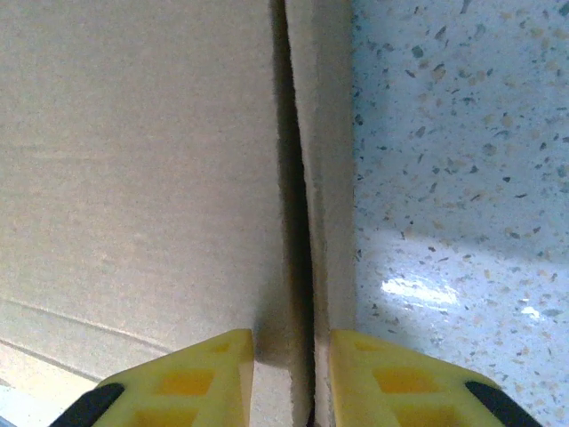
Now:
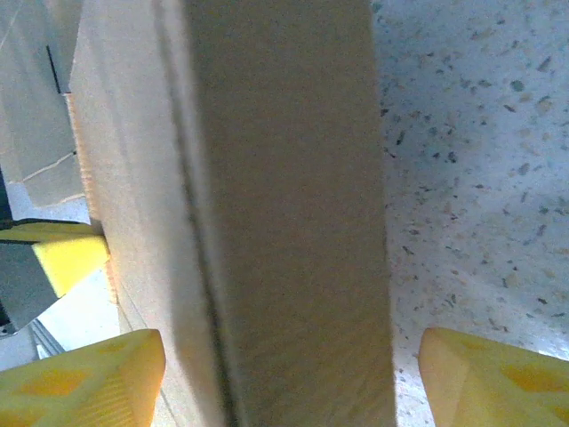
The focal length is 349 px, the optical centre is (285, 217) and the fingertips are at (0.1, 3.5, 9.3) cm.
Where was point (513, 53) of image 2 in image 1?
[414, 19]
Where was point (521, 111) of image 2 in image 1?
[420, 77]
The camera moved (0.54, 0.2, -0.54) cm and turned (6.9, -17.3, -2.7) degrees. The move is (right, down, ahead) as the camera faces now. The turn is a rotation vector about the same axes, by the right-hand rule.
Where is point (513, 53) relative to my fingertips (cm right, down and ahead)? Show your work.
Same point in image 1: (414, 19)
Lens distortion: small
Without the rotation = (414, 19) rotated by (-6.9, 17.3, 2.7) degrees = (550, 51)
Parallax in x = 550 - 513 = 37 px
Pixels from centre = 550 - 285 = 265 px
Depth = (focal length × move right - pixels from centre × move ahead) / parallax = (349 × 0.54 - 265 × (-0.54)) / 37 = (188.46 - (-143.1)) / 37 = 331.56 / 37 = 9.0 cm
Right of the camera = (x - centre x) × depth / focal length = (513 - 285) × 9.0 / 349 = 5.9 cm
Down from the camera = (y - centre y) × depth / focal length = (53 - 217) × 9.0 / 349 = -4.2 cm
Offset = (right, down, depth) - fingertips = (5.9, -4.2, 9.0) - (0.1, 3.5, 9.3) = (5.8, -7.7, -0.3) cm
Would closing now pinch that exact spot? no
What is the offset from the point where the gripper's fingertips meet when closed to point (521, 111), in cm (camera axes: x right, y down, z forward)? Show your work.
Same point in image 1: (420, 77)
Lens distortion: small
Without the rotation = (420, 77) rotated by (-6.9, 17.3, 2.7) degrees = (559, 113)
Parallax in x = 559 - 521 = 38 px
Pixels from centre = 559 - 285 = 274 px
Depth = (focal length × move right - pixels from centre × move ahead) / parallax = (349 × 0.54 - 274 × (-0.54)) / 38 = (188.46 - (-147.96)) / 38 = 336.42 / 38 = 8.9 cm
Right of the camera = (x - centre x) × depth / focal length = (521 - 285) × 8.9 / 349 = 6.0 cm
Down from the camera = (y - centre y) × depth / focal length = (111 - 217) × 8.9 / 349 = -2.7 cm
Offset = (right, down, depth) - fingertips = (6.0, -2.7, 8.9) - (0.1, 3.5, 9.3) = (5.9, -6.2, -0.4) cm
Would closing now pinch that exact spot? no
